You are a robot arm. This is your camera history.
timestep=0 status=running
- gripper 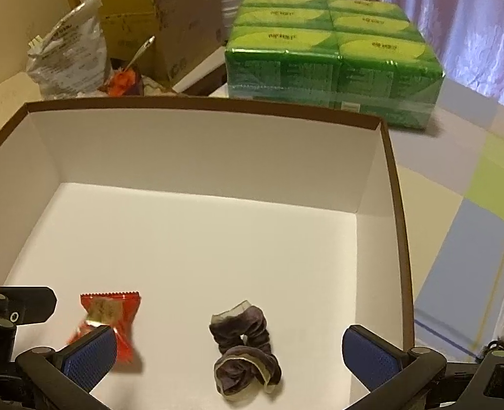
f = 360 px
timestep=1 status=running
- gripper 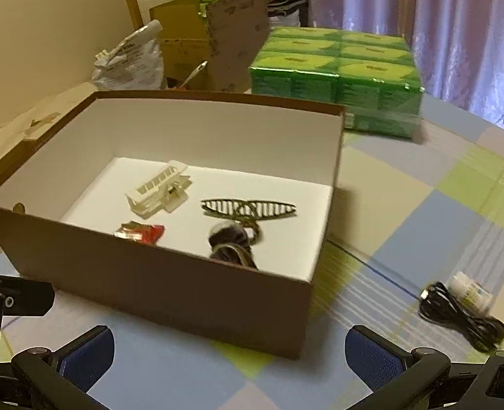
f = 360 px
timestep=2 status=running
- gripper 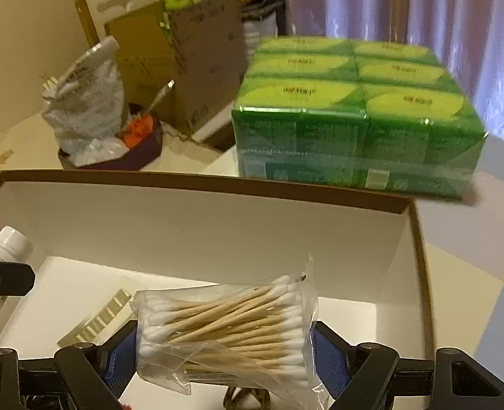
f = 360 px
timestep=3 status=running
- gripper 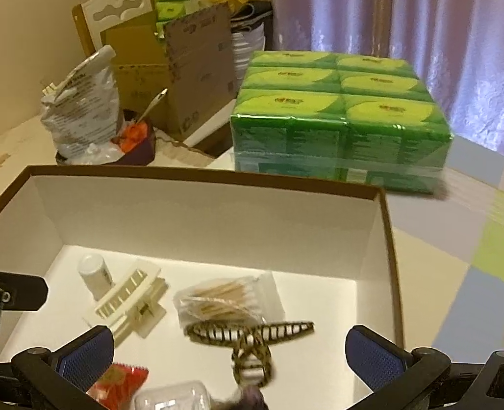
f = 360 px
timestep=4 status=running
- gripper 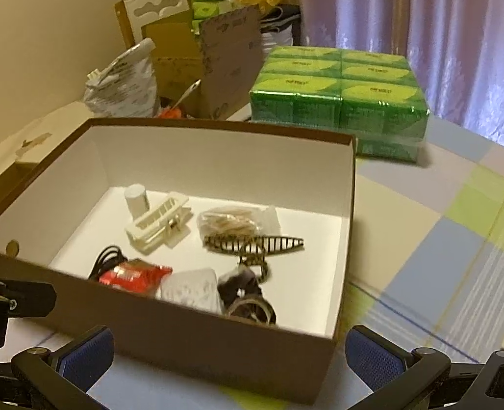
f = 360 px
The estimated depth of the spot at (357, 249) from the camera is 40.3 cm.
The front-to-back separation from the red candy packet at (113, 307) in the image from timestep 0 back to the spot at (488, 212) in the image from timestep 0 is 9.3 cm.
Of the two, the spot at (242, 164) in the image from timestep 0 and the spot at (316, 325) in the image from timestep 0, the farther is the spot at (242, 164) in the image from timestep 0.
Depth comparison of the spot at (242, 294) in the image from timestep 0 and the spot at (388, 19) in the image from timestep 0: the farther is the spot at (388, 19) in the image from timestep 0.
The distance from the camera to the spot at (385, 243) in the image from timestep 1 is 38.9 cm.
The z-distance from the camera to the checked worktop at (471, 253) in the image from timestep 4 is 38.5 cm.
